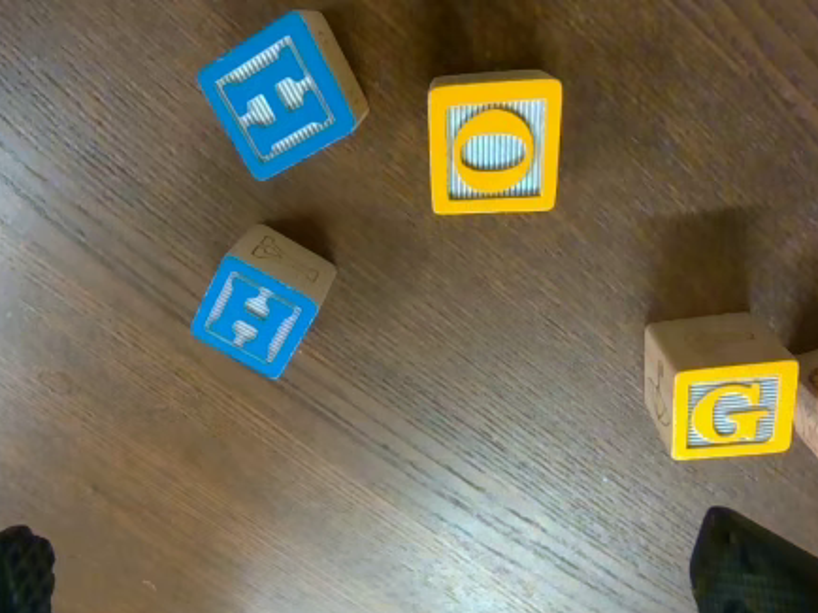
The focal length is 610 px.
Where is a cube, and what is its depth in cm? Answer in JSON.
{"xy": [492, 110], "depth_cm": 14.0}
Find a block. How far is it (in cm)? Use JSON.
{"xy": [719, 361], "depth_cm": 16.4}
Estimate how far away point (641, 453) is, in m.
0.213
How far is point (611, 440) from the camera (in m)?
0.212
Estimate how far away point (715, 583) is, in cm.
8.0
